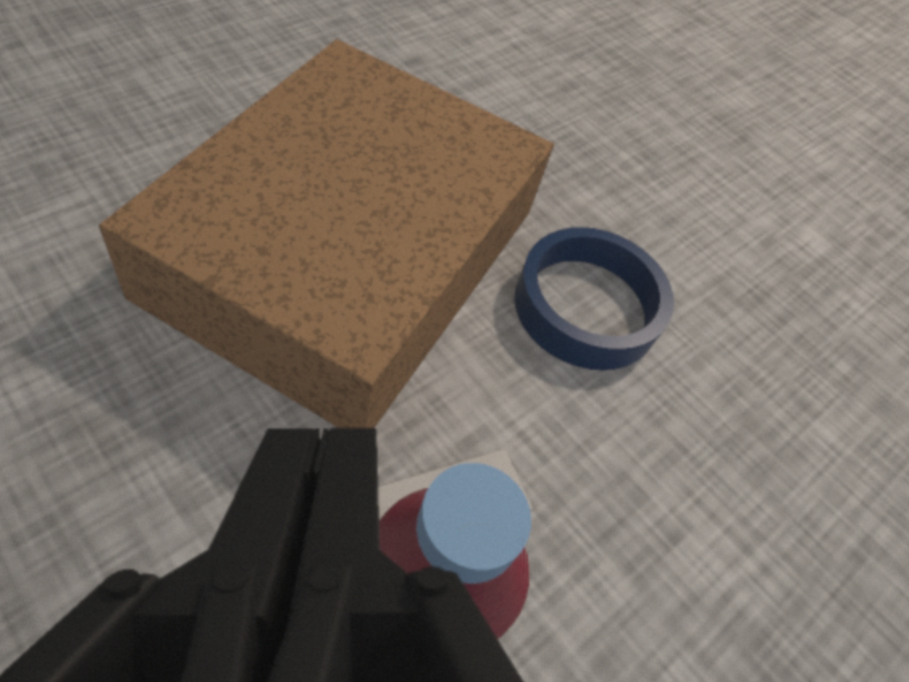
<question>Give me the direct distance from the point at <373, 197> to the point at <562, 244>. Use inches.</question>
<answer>5 in</answer>
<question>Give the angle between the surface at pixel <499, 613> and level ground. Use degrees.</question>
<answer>65 deg</answer>
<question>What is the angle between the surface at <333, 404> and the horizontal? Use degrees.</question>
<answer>90 deg</answer>
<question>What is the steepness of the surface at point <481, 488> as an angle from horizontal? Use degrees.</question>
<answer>0 deg</answer>
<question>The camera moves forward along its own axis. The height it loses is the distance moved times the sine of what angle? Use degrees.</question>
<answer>54 deg</answer>
